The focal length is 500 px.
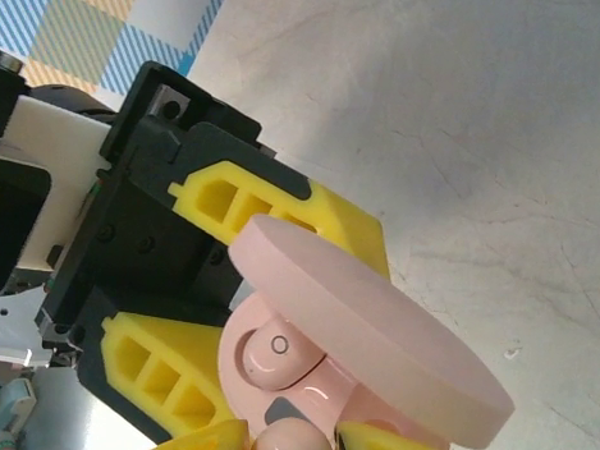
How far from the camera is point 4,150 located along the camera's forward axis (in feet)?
0.385

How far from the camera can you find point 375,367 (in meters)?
0.075

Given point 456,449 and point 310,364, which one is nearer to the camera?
point 310,364

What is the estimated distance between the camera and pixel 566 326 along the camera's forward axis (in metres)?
0.276

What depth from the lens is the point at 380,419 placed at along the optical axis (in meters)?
0.104

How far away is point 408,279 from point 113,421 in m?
0.446

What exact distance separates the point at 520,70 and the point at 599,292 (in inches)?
5.82

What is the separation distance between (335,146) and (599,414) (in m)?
0.270

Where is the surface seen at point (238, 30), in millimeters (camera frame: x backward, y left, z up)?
(-577, 69, 219)

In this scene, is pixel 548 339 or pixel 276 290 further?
pixel 548 339

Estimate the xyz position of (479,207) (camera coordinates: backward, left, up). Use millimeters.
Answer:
(-327, -115, 11)

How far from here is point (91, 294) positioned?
147 millimetres

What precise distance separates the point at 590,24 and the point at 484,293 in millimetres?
169

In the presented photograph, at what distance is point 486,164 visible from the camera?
0.331 metres

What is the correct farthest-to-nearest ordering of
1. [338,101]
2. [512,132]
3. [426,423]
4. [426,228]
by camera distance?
[338,101]
[426,228]
[512,132]
[426,423]

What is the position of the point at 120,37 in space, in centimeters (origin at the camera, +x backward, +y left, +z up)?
(-63.5, 22.4, 23.4)

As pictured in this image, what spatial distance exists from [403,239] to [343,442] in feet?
0.962

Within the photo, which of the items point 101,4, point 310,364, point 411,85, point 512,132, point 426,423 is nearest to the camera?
point 426,423

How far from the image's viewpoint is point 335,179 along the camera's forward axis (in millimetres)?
422

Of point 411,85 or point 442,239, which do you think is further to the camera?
point 411,85

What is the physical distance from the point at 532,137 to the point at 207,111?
22.5cm

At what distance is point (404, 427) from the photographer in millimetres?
103

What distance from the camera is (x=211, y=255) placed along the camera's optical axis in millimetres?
180
